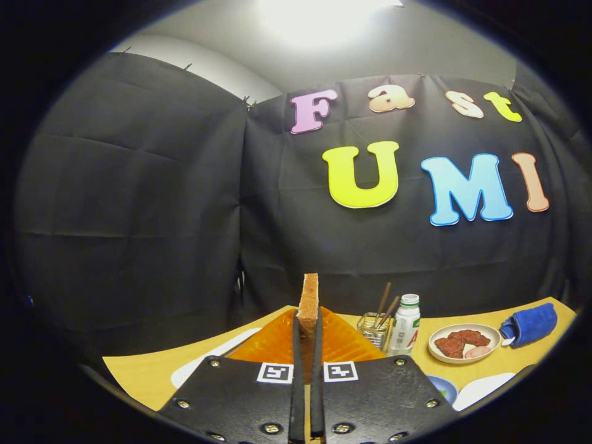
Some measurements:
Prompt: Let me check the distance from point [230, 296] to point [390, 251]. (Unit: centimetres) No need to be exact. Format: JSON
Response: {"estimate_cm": 74}

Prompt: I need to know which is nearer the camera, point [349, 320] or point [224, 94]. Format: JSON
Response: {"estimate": "point [349, 320]"}

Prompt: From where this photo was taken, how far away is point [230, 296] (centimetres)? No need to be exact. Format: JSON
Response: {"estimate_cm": 85}

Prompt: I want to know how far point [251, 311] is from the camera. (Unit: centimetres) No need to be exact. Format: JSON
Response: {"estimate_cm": 90}

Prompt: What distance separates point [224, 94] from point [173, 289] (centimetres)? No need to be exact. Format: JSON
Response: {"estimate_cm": 118}

